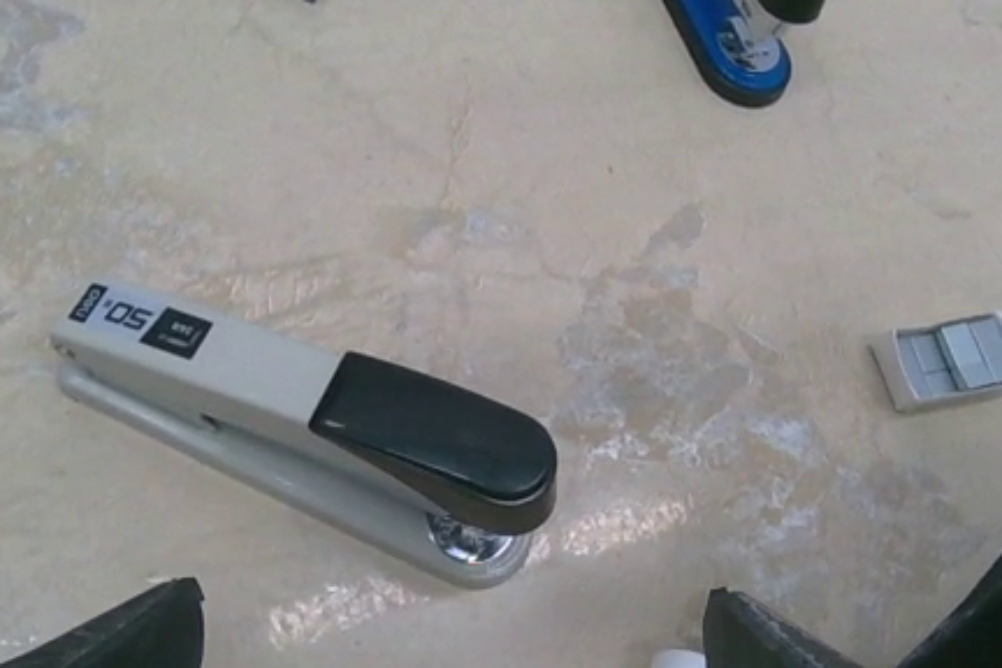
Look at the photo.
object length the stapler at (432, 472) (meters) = 0.141
